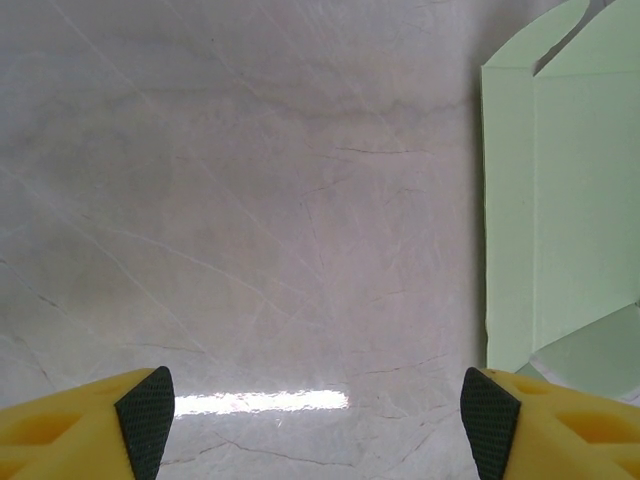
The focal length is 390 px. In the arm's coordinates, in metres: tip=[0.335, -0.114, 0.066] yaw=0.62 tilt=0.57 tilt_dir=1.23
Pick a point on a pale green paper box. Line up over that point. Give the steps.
Pale green paper box: pixel (561, 115)
Spot straight below the gripper: (251, 326)
Offset right in the image: about 0.156 m
Offset up in the image: about 0.080 m
Image right, in the arm's axes = (cos(yaw), sin(yaw)) = (cos(0.62), sin(0.62)) = (0.814, 0.581)
Image up, in the arm's axes = (-sin(yaw), cos(yaw)) = (-0.581, 0.814)
Move = offset right * image right + offset up * image up = 0.156 * (0.814, 0.581) + 0.080 * (-0.581, 0.814) = (0.081, 0.156) m
Goal = tip + move = (0.335, -0.114) + (0.081, 0.156) = (0.416, 0.042) m
Distance to move = sqrt(0.081^2 + 0.156^2) = 0.176 m
Already lined up (within 0.02 m)? 0.176 >= 0.02, so no
